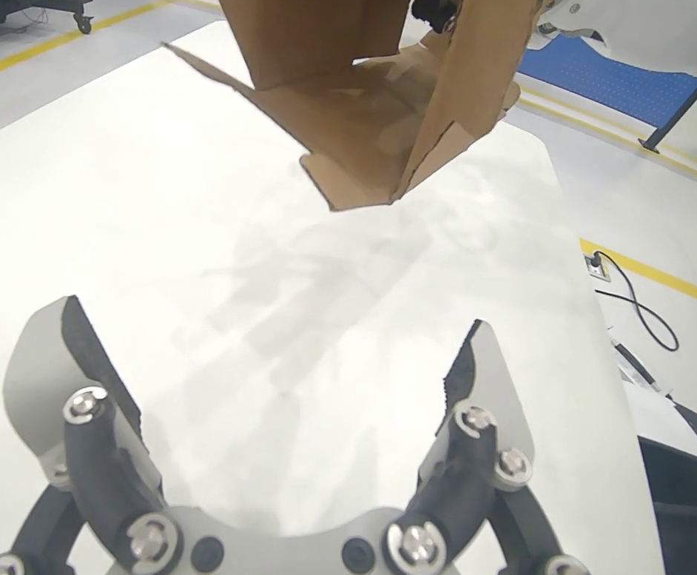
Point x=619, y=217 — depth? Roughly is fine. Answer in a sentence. Relative to the camera, point x=619, y=217 sits at a depth of 2.03 m.
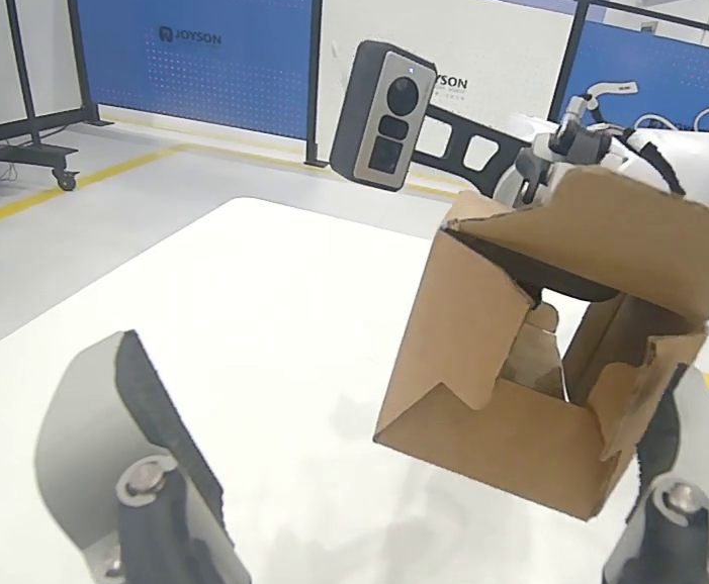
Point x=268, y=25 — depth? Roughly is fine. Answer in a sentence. Relative to the camera, point x=268, y=25 sits at a depth of 3.04 m.
